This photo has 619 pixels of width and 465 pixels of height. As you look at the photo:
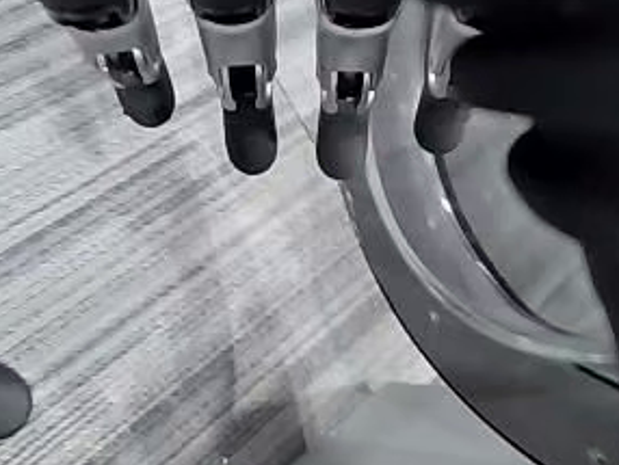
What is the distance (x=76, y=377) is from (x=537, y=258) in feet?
1.225

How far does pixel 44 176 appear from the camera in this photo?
54.3 centimetres

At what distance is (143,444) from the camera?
0.557 meters

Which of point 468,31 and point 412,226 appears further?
point 412,226

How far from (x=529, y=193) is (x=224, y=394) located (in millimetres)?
547

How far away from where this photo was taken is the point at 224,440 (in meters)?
0.588

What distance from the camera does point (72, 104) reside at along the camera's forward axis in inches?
21.97

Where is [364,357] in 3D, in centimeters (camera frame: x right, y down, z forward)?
(5.4, 12.4, 66.2)

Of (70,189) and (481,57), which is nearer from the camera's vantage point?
(481,57)

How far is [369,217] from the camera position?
0.417 metres

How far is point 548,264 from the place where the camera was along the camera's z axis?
1.129ft

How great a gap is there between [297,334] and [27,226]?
25.3 centimetres

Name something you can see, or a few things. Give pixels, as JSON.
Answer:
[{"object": "open door", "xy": [477, 256]}]

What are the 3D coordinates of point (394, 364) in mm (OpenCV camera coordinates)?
(86, 133, 676)

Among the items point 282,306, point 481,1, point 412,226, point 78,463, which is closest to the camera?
point 481,1

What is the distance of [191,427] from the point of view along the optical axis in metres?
0.577

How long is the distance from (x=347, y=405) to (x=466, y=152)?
357mm

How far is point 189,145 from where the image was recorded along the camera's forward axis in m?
0.604
